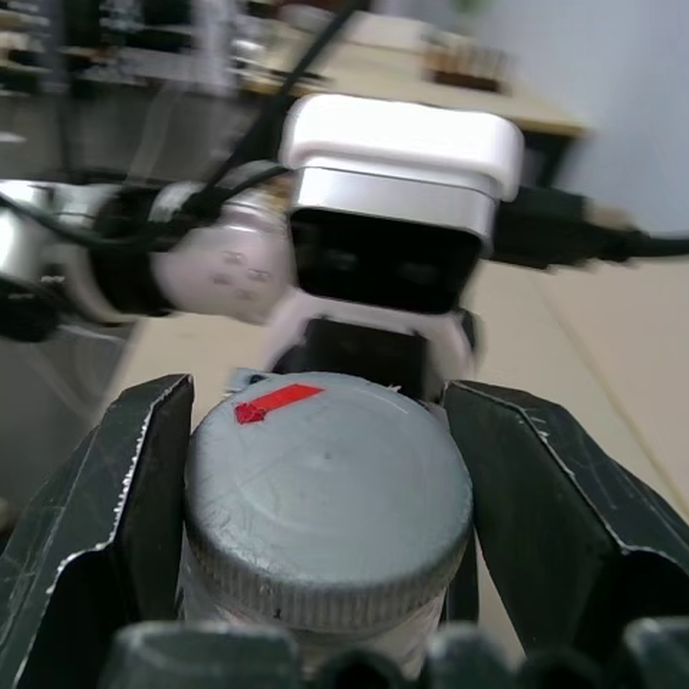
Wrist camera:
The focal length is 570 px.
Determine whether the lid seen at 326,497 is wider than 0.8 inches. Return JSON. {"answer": true}
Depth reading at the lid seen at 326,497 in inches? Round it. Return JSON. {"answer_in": 3}
